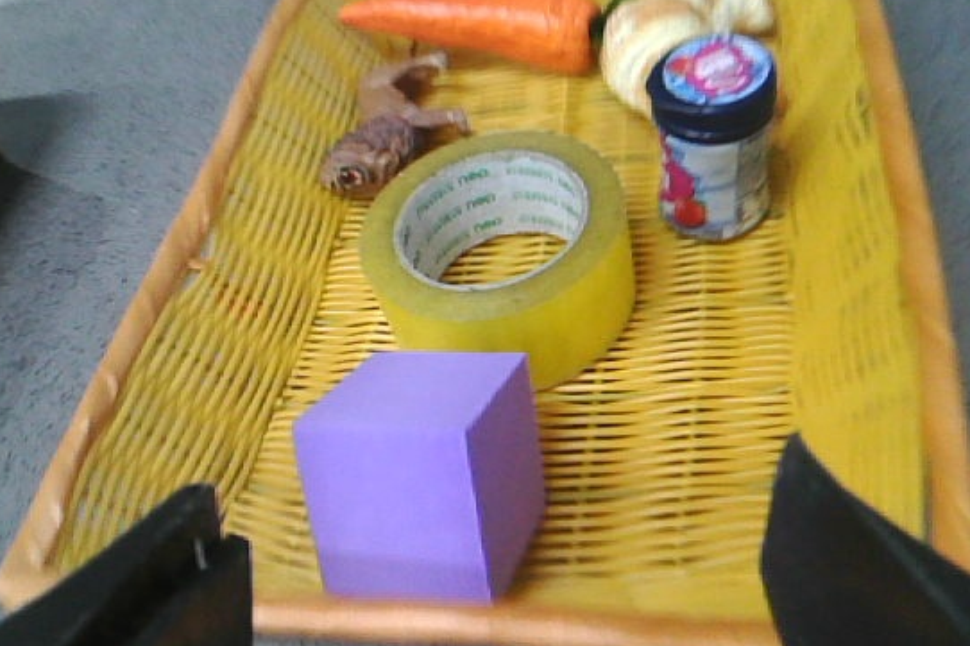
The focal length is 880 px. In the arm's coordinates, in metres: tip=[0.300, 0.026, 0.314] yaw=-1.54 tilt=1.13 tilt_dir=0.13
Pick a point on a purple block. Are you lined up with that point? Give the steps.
Purple block: pixel (425, 471)
Spot straight below the gripper: below the image
Gap right in the image ~ -0.044 m
Gap up in the image ~ 0.082 m
Image right, in the arm's axes = (cos(yaw), sin(yaw)) = (cos(-1.54), sin(-1.54)) = (0.031, -1.000)
Image up, in the arm's axes = (-sin(yaw), cos(yaw)) = (1.000, 0.031)
Move = gap right * image right + gap up * image up = -0.044 * (0.031, -1.000) + 0.082 * (1.000, 0.031) = (0.081, 0.047) m
New position = tip + move = (0.300, 0.026) + (0.081, 0.047) = (0.381, 0.073) m
Length of the move = sqrt(0.081**2 + 0.047**2) = 0.094 m
Lined up (within 0.02 m)? 0.094 >= 0.02, so no
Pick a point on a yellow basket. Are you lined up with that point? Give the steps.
Yellow basket: pixel (917, 303)
Spot straight below the gripper: below the image
Gap right in the image ~ 0.109 m
Gap up in the image ~ 0.136 m
Image right, in the arm's axes = (cos(yaw), sin(yaw)) = (cos(-1.54), sin(-1.54)) = (0.031, -1.000)
Image up, in the arm's axes = (-sin(yaw), cos(yaw)) = (1.000, 0.031)
Move = gap right * image right + gap up * image up = 0.109 * (0.031, -1.000) + 0.136 * (1.000, 0.031) = (0.139, -0.105) m
New position = tip + move = (0.300, 0.026) + (0.139, -0.105) = (0.439, -0.079) m
Length of the move = sqrt(0.139**2 + (-0.105)**2) = 0.174 m
Lined up (within 0.02 m)? 0.174 >= 0.02, so no
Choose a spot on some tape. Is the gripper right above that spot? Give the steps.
Tape: pixel (500, 255)
Spot straight below the gripper: below the image
Gap right in the image ~ -0.034 m
Gap up in the image ~ 0.245 m
Image right, in the arm's axes = (cos(yaw), sin(yaw)) = (cos(-1.54), sin(-1.54)) = (0.031, -1.000)
Image up, in the arm's axes = (-sin(yaw), cos(yaw)) = (1.000, 0.031)
Move = gap right * image right + gap up * image up = -0.034 * (0.031, -1.000) + 0.245 * (1.000, 0.031) = (0.244, 0.042) m
New position = tip + move = (0.300, 0.026) + (0.244, 0.042) = (0.544, 0.068) m
Length of the move = sqrt(0.244**2 + 0.042**2) = 0.248 m
Lined up (within 0.02 m)? 0.248 >= 0.02, so no
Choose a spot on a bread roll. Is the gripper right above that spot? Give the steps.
Bread roll: pixel (684, 11)
Spot straight below the gripper: below the image
Gap right in the image ~ 0.067 m
Gap up in the image ~ 0.325 m
Image right, in the arm's axes = (cos(yaw), sin(yaw)) = (cos(-1.54), sin(-1.54)) = (0.031, -1.000)
Image up, in the arm's axes = (-sin(yaw), cos(yaw)) = (1.000, 0.031)
Move = gap right * image right + gap up * image up = 0.067 * (0.031, -1.000) + 0.325 * (1.000, 0.031) = (0.327, -0.057) m
New position = tip + move = (0.300, 0.026) + (0.327, -0.057) = (0.627, -0.031) m
Length of the move = sqrt(0.327**2 + (-0.057)**2) = 0.332 m
Lined up (within 0.02 m)? 0.332 >= 0.02, so no
